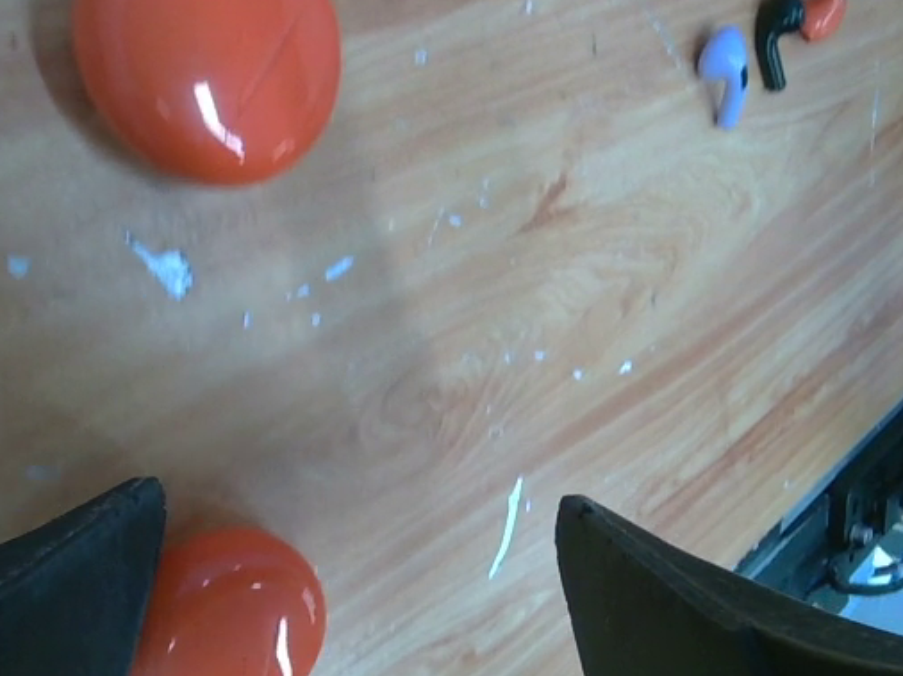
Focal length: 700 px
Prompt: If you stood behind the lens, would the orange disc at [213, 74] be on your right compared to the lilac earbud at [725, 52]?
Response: no

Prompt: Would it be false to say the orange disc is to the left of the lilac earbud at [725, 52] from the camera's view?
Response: no

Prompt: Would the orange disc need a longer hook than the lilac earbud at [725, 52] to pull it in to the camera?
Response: no

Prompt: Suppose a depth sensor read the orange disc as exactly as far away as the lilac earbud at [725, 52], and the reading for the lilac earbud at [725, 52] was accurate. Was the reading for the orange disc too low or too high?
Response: too high

